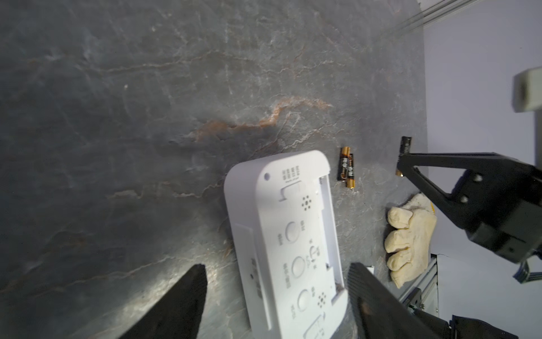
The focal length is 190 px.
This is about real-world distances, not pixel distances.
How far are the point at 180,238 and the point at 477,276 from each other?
2.618 feet

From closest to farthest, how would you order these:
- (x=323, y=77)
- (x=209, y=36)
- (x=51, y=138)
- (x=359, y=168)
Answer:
(x=51, y=138) < (x=209, y=36) < (x=323, y=77) < (x=359, y=168)

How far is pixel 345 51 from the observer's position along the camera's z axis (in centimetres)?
26.7

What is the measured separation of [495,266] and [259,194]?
76.4cm

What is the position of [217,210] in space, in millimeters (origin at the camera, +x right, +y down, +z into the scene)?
(-41, 30, 140)

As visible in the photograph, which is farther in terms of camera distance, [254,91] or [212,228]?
[254,91]

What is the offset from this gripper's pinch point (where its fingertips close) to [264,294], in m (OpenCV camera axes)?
(-0.006, 0.024, 0.024)

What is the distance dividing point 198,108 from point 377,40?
361mm

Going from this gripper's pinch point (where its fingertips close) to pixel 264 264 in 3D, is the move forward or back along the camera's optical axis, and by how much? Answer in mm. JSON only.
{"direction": "forward", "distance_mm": 17}

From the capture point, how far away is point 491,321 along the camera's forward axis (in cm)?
51.7

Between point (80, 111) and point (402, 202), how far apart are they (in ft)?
1.604

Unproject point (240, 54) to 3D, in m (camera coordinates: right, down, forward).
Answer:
(-0.027, -0.087, 0.156)

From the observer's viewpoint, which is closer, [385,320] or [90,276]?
[385,320]

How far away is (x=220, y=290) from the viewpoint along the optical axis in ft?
0.457

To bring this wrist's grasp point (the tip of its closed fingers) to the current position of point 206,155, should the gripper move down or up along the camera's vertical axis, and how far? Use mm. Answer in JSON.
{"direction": "up", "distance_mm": 58}

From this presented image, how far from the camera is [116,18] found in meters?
0.106

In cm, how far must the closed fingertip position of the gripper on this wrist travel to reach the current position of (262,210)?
3.1

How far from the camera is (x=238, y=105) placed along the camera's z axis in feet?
0.505

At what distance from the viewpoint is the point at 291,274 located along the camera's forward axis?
4.79 inches

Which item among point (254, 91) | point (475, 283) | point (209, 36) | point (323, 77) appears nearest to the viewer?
point (209, 36)

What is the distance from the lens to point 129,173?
107 mm

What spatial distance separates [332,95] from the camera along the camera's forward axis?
0.242 metres

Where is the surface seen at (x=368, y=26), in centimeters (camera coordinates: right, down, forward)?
(16.0, -22.0, 31.9)

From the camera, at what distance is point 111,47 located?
0.342 ft

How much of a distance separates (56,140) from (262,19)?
168 mm

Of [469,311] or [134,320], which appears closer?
[134,320]

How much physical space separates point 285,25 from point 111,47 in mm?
152
